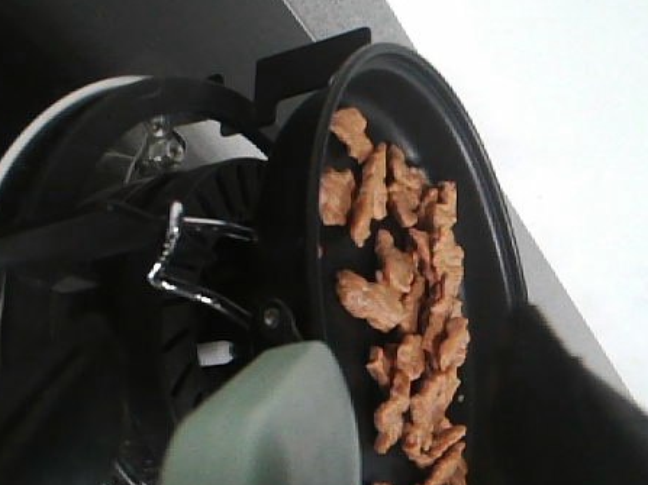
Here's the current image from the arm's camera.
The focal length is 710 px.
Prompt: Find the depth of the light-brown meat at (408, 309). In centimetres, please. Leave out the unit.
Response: 23.3

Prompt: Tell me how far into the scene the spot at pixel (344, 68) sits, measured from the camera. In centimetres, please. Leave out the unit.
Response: 19.4

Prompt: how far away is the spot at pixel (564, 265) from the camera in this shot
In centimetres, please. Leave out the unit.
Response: 70.2

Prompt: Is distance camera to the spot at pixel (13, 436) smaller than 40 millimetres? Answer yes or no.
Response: no

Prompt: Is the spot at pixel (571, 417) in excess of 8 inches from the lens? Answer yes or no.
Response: no

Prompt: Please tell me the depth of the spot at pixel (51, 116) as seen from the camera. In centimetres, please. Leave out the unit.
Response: 19.8

